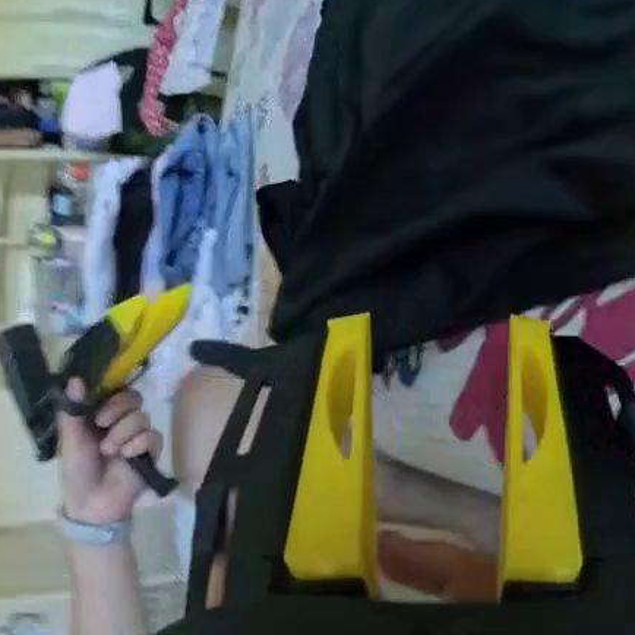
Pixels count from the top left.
Query: how far away is the spot at pixel x=558, y=514 from the camera in this shot
Report lengths in centimetres. Digits only.
Result: 5.7
Query: Is it more than 90 centimetres from the camera to the spot at pixel x=234, y=252?
Result: No.
Query: i need the depth for the spot at pixel x=173, y=185
Report lengths in centimetres. Digits only.
Result: 57.6
Query: How far is the spot at pixel x=594, y=242 from me, looking through this camera? Report lengths in centimetres. Digits only.
Result: 14.1
Query: Relative to the spot at pixel x=569, y=59, how far back does the spot at pixel x=116, y=82 sit? Report lengths in centimetres. Digits only.
Result: 145.7
Query: Camera-to-spot at pixel x=394, y=367 range? Report lengths in centimetres. Digits only.
Result: 28.2
Query: In three-dimensional space, how far apart are the spot at pixel x=116, y=82 and the spot at pixel x=173, y=185? Report lengths in centimetres. Digits only.
Result: 149.1
Query: Checking: how far is the spot at pixel x=569, y=59 from the spot at pixel x=594, y=242? Report lengths in centimetres. Digits only.
Result: 8.7
